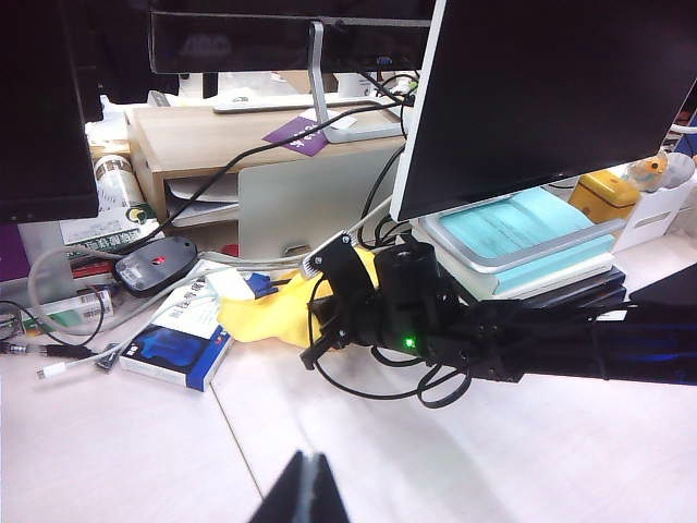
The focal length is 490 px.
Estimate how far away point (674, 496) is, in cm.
52.2
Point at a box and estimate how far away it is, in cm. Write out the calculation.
Position in the image: (603, 196)
Opposite edges: (578, 183), (630, 213)
Size in the image = √((630 − 578)² + (213 − 183)²) = 60 px
True size ≈ 9.4 cm
Distance = focal length × true size ÷ size in the image = 490 × 9.4 ÷ 60 = 76.8 cm
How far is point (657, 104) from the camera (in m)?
0.697
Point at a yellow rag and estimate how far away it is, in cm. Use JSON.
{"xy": [277, 315], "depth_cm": 61.4}
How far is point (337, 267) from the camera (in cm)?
53.8
